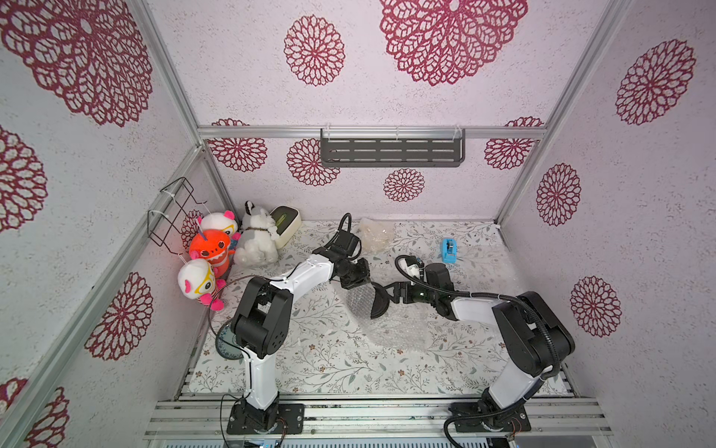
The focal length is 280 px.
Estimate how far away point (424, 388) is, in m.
0.811
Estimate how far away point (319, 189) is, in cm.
116.0
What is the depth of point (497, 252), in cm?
112.9
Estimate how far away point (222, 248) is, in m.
0.920
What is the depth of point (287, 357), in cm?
86.6
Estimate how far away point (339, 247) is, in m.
0.769
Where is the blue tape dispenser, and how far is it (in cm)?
(449, 247), 110.5 cm
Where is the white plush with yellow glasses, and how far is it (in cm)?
(197, 277), 81.9 cm
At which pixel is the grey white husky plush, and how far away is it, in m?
(257, 246), 1.003 m
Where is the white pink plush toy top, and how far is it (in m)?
(226, 221), 0.960 m
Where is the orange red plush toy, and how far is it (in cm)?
(211, 246), 90.7 cm
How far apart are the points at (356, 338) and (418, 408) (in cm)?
26.6
